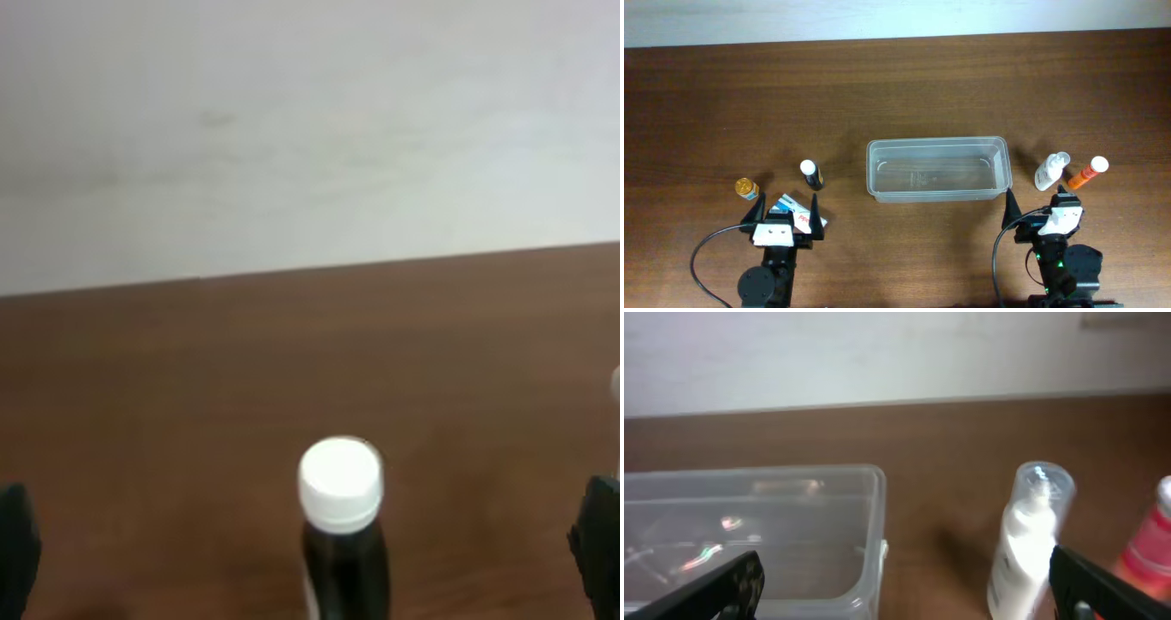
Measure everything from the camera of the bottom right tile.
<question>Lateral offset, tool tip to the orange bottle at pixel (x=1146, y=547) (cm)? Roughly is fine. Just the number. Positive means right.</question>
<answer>+16</answer>
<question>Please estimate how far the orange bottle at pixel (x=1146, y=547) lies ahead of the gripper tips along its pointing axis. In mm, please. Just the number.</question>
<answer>63</answer>
